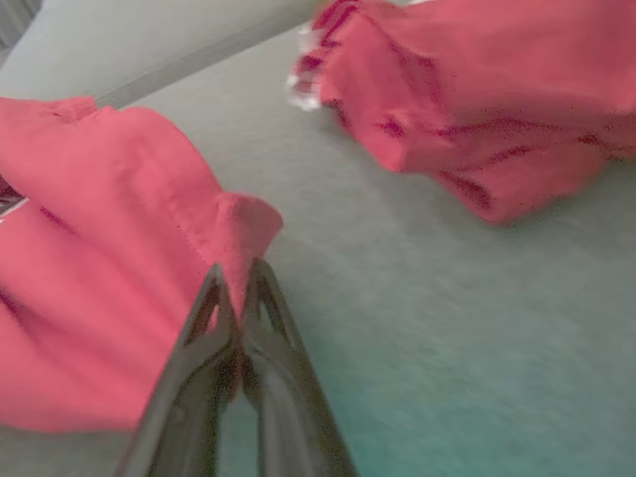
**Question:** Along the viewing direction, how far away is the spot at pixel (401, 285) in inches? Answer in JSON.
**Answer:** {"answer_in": 6.4}

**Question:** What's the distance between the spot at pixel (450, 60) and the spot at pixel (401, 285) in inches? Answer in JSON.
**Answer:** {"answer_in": 2.8}

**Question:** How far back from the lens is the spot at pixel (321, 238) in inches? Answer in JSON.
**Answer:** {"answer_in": 7.2}

